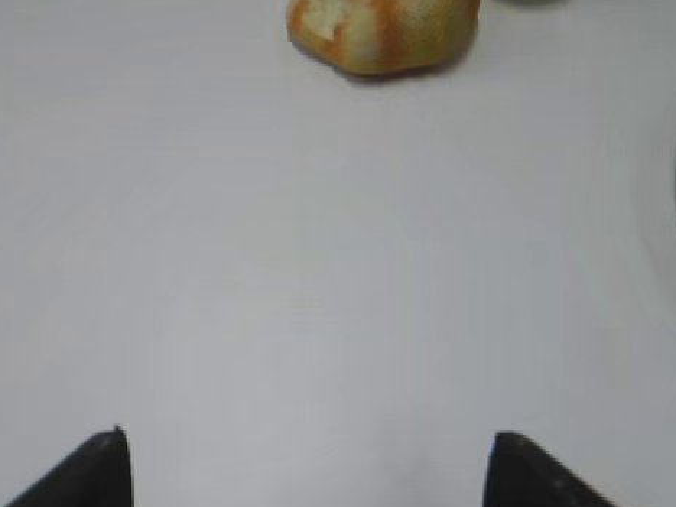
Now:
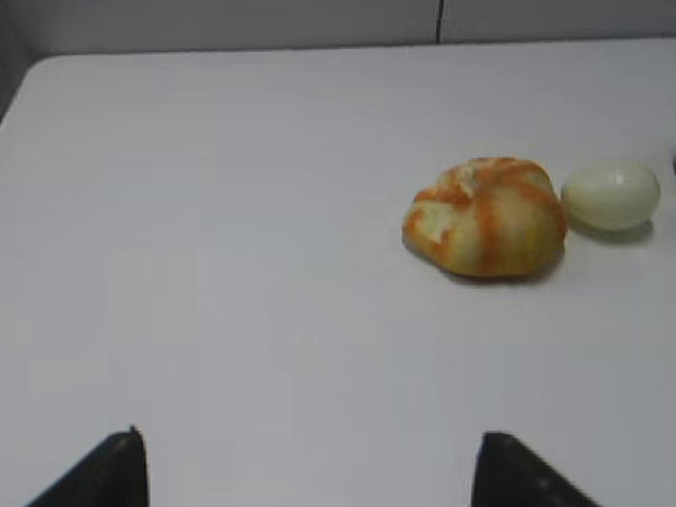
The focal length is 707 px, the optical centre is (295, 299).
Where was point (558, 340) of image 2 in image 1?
[475, 143]
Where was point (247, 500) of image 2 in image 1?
[154, 389]
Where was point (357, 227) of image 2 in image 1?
[232, 25]
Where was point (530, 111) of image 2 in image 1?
out of view
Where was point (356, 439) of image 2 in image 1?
[263, 300]
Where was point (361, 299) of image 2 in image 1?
[249, 124]
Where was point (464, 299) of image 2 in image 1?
[367, 107]
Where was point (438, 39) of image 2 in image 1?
out of view
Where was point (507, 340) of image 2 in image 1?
[419, 151]
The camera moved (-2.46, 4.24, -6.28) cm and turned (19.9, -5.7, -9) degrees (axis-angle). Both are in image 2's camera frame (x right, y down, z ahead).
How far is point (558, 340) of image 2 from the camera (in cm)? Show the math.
Match in image 1: (475, 143)
Lens distortion: small
Without the rotation = (475, 143) rotated by (-19.9, 5.7, 9) degrees = (554, 426)
Parallax in y = 426 - 340 = 86 px
Pixels from centre = 426 - 299 = 127 px
Depth = (focal length · move down - pixels from centre · move ahead) / parallax = (707 · 4.24 - 127 · (-6.28)) / 86 = (2997.68 - (-797.56)) / 86 = 3795.24 / 86 = 44.1 cm
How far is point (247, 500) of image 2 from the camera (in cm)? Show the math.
Match in image 1: (154, 389)
Lens distortion: small
Without the rotation = (154, 389) rotated by (-19.9, 5.7, 9) degrees = (181, 636)
Parallax in y = 636 - 500 = 136 px
Pixels from centre = 636 - 299 = 337 px
Depth = (focal length · move down - pixels from centre · move ahead) / parallax = (707 · 4.24 - 337 · (-6.28)) / 136 = (2997.68 - (-2116.36)) / 136 = 5114.04 / 136 = 37.6 cm
